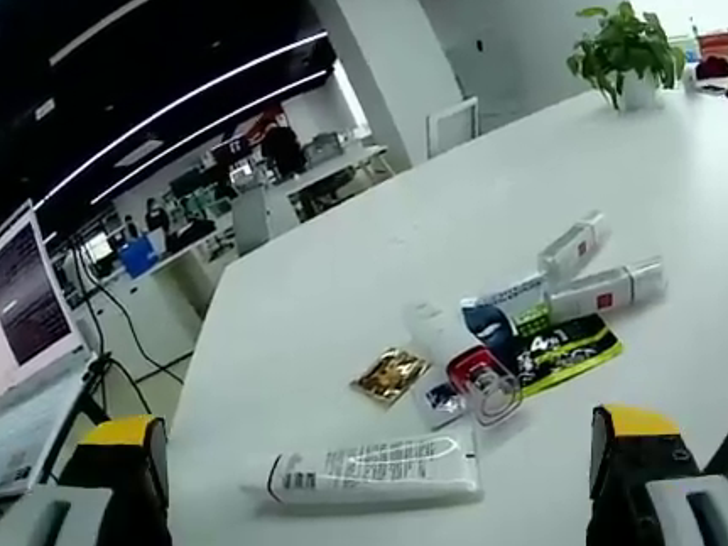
Let me check the distance from the plant seen at [625, 53] to the white tube seen at [372, 469]. (in feet) A rough figure will do.
My estimate is 4 feet.
Tell me the distance from the camera to the plant seen at [625, 53]. (in feet) A rough figure will do.
The camera is 2 feet from the plant seen at [625, 53].
What depth does the camera see pixel [255, 242] at? (in feet) A rough figure will do.
Somewhere near 7 feet.
closest to cam between pixel [529, 14] and the white tube seen at [372, 469]?
The white tube seen at [372, 469] is closer to the camera.
For this image, is the camera closer to pixel [181, 443] or not, when compared with pixel [396, 125]? Write 1 for yes and 0 for no.
1
